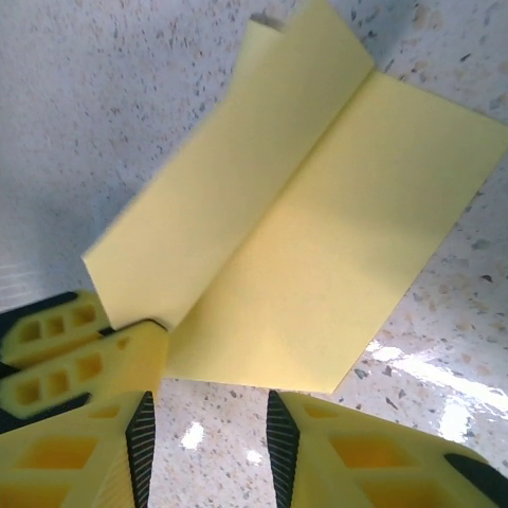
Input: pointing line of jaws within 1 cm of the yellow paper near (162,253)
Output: no
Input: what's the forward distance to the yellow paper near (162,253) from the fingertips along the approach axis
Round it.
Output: 5 cm or so.
